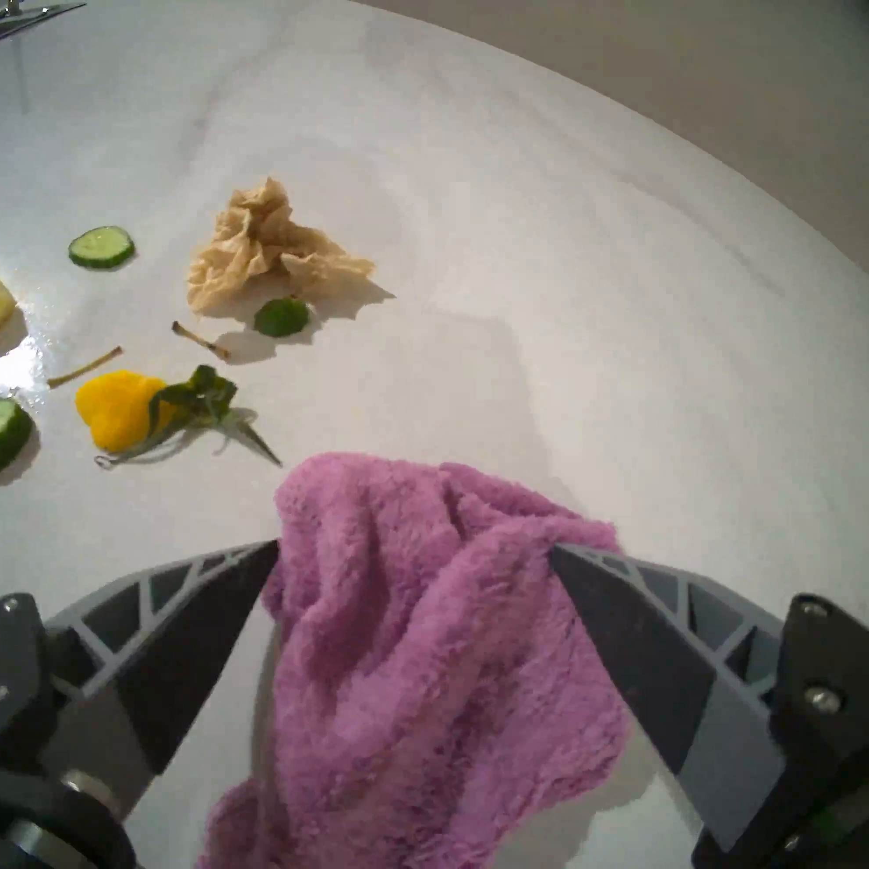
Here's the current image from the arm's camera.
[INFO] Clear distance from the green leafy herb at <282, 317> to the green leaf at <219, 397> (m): 0.033
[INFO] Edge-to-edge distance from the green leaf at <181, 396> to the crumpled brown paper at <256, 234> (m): 0.036
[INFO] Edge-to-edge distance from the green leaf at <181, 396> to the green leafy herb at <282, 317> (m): 0.042
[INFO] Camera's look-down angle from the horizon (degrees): 55
